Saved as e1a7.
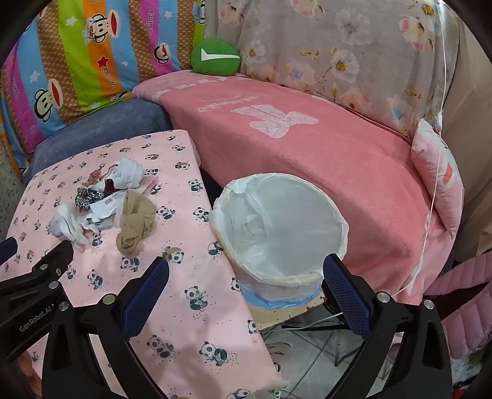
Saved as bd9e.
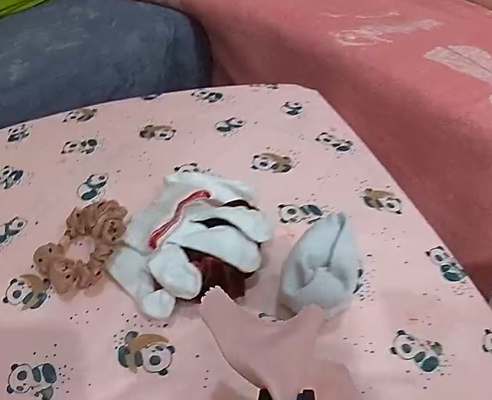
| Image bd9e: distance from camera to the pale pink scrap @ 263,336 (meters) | 0.144 |
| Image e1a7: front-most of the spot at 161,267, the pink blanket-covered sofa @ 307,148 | spot at 161,267 |
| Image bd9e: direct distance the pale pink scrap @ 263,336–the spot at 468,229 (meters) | 0.404 |
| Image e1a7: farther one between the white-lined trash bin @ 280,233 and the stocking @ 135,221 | white-lined trash bin |
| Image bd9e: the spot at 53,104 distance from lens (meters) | 0.571 |
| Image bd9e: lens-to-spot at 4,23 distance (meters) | 0.741 |
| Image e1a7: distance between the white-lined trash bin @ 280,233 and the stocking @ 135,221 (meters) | 0.362 |
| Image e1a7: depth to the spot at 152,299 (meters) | 0.081 |
